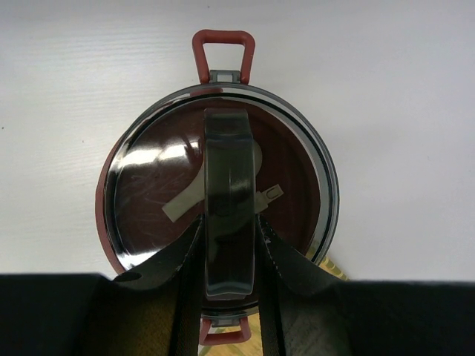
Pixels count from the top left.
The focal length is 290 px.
Query: How far ahead of the fingertips is the red loop handle at pixel column 205, row 36, measured along the gripper's pointing direction, in millimeters?
Result: About 99 mm.
Query: Which way is the red loop handle at pixel column 205, row 36 from the fingertips, left or right, and how far, in millimeters?
Result: Left: 15 mm.
